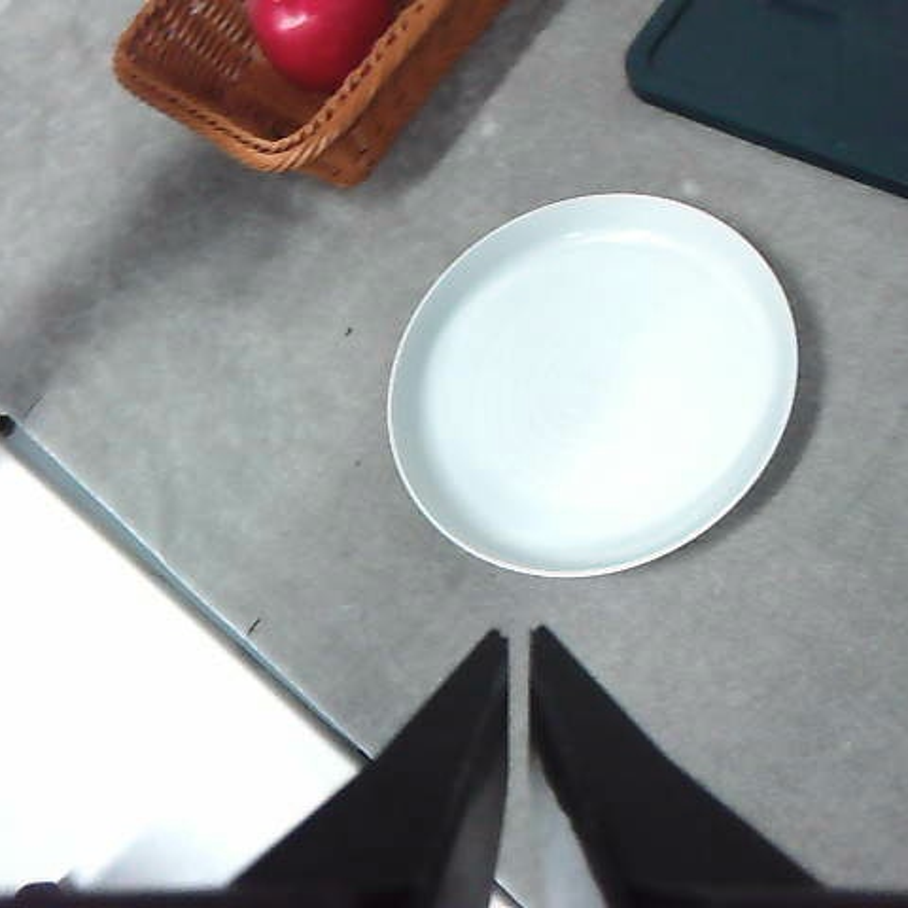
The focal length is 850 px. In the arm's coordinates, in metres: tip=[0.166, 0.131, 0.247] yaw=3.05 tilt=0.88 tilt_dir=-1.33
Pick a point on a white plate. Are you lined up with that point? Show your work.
White plate: pixel (594, 377)
Spot straight below the gripper: (737, 785)
Offset right in the image ≈ -0.045 m
Offset up in the image ≈ 0.174 m
Image right, in the arm's axes = (cos(yaw), sin(yaw)) = (cos(3.05), sin(3.05)) = (-0.996, 0.091)
Image up, in the arm's axes = (-sin(yaw), cos(yaw)) = (-0.091, -0.996)
Move = offset right × image right + offset up × image up = -0.045 × (-0.996, 0.091) + 0.174 × (-0.091, -0.996) = (0.029, -0.177) m
Goal = tip + move = (0.166, 0.131) + (0.029, -0.177) = (0.195, -0.046) m
Length of the move = √(0.029² + (-0.177)²) = 0.179 m
Lined up (within 0.02 m)? 0.179 ≥ 0.02, so no
